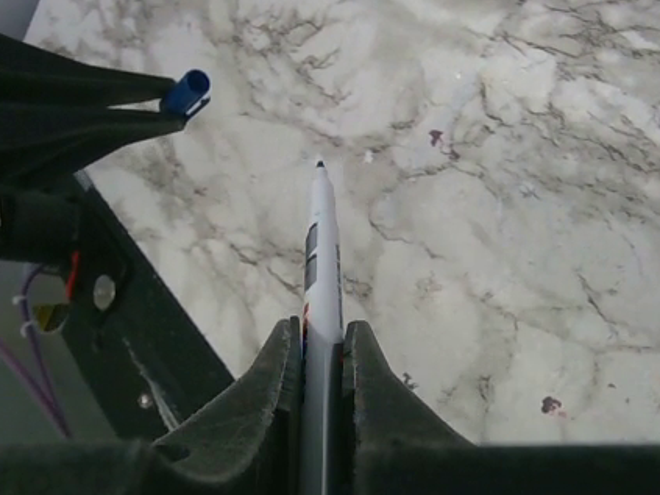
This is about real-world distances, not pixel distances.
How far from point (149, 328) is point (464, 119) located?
295mm

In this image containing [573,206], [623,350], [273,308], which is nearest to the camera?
[623,350]

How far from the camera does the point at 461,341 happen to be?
1.034 ft

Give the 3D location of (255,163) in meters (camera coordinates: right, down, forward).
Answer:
(-0.051, -0.058, 0.426)

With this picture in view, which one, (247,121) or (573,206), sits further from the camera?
(247,121)

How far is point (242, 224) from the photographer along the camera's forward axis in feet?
1.403

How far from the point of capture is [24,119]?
0.229 m

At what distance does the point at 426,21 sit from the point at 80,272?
1.226 feet

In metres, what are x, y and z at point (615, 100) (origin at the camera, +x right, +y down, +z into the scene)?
(0.132, -0.068, 0.277)

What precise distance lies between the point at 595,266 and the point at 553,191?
0.042 metres

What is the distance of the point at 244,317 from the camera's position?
41.8 centimetres

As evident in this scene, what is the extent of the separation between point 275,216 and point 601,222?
0.209m

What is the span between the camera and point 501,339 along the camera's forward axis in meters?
0.301

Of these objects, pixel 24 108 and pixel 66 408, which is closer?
pixel 24 108

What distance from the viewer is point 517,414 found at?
0.293 metres

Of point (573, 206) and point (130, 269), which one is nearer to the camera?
point (573, 206)

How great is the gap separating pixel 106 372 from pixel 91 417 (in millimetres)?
44

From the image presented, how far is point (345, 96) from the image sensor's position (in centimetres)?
38.0

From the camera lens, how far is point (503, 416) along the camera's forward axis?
29.7 centimetres

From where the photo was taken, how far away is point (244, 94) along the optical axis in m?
0.440

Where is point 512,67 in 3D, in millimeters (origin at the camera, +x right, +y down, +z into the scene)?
(94, -92, 311)

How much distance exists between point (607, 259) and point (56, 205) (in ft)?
1.475

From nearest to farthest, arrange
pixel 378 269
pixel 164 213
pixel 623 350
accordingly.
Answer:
pixel 623 350 → pixel 378 269 → pixel 164 213
